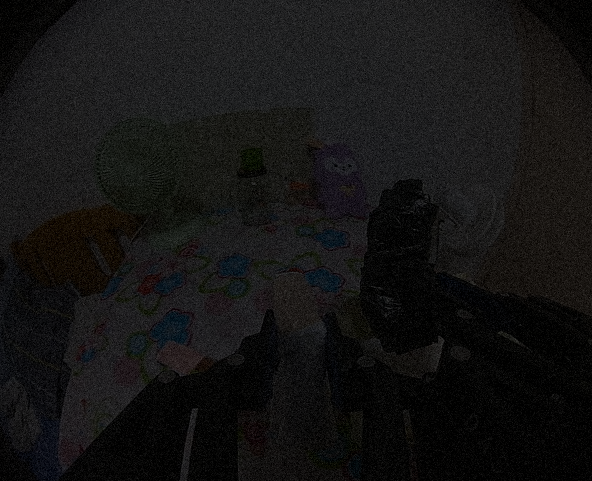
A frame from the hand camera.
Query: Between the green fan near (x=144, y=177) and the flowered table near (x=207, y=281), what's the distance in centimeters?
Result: ~24.6 centimeters
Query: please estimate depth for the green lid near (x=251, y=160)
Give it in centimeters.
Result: ~47.3 centimeters
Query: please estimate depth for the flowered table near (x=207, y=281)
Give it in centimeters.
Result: ~40.0 centimeters
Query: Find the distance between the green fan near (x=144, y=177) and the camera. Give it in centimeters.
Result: ~35.2 centimeters
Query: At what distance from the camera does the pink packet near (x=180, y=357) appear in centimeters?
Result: ~26.3 centimeters
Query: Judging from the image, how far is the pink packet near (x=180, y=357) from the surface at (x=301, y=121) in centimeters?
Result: ~61.7 centimeters
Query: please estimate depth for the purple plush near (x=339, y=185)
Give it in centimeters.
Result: ~55.1 centimeters
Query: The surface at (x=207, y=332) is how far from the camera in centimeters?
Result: ~31.1 centimeters
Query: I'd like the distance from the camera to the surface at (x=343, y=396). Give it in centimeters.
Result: ~6.6 centimeters
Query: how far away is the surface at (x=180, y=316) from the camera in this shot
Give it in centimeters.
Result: ~33.2 centimeters
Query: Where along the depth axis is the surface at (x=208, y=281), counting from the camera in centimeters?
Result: ~40.0 centimeters
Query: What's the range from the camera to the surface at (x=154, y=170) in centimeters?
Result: ~35.4 centimeters
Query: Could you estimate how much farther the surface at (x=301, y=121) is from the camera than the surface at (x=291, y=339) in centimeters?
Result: ~44.9 centimeters
